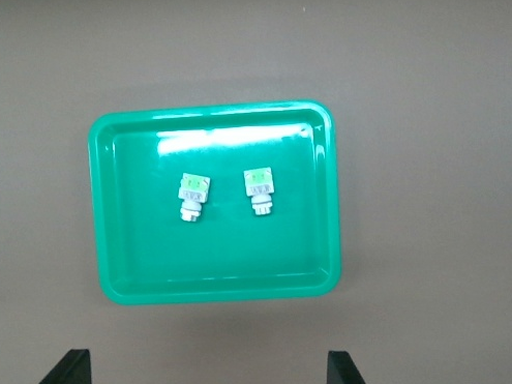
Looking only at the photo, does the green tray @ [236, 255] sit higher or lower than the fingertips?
In the photo, the green tray @ [236, 255] appears higher than the fingertips.
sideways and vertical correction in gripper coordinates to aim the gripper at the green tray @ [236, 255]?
The gripper should go 1.0 centimetres to the right and 4.0 centimetres down.
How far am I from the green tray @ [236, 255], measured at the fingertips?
Around 41.1 centimetres to the green tray.
